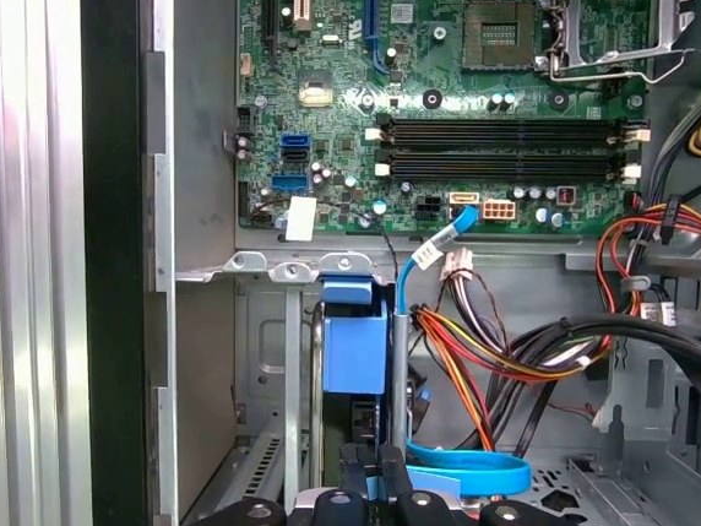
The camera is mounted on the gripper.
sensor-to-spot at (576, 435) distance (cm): 31.4
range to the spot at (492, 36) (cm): 29.2
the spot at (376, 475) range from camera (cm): 14.1
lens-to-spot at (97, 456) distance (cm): 15.3
